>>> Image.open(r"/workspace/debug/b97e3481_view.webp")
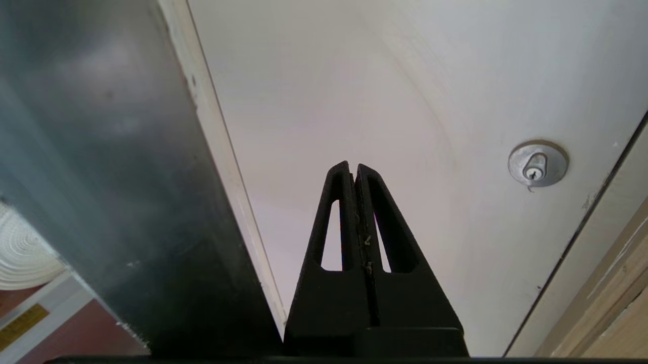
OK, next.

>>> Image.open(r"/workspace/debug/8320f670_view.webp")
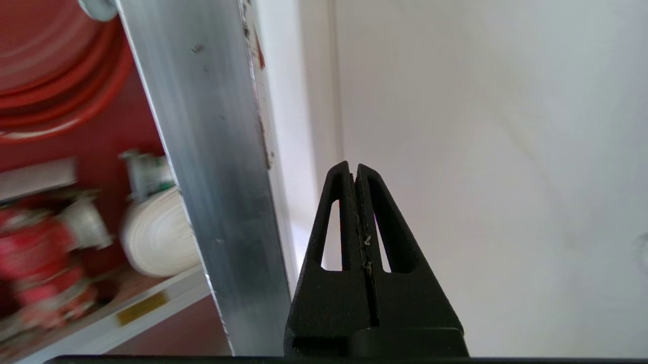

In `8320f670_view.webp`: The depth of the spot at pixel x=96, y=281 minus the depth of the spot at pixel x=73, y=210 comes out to thirteen centimetres.
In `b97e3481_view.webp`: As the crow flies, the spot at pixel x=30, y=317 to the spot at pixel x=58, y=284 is six centimetres.
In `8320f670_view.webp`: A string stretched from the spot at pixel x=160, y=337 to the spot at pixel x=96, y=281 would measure nineteen centimetres.
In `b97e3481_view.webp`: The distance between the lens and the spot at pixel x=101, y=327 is sixty-five centimetres.
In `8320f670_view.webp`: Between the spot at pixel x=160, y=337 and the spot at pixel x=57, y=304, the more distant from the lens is the spot at pixel x=160, y=337.
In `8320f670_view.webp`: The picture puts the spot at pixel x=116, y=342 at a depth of sixty-three centimetres.
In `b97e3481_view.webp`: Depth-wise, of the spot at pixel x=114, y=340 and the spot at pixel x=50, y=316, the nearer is the spot at pixel x=50, y=316.
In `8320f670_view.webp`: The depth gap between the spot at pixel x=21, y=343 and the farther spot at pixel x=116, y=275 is fourteen centimetres.
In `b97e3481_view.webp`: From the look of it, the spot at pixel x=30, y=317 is fifty-four centimetres from the camera.
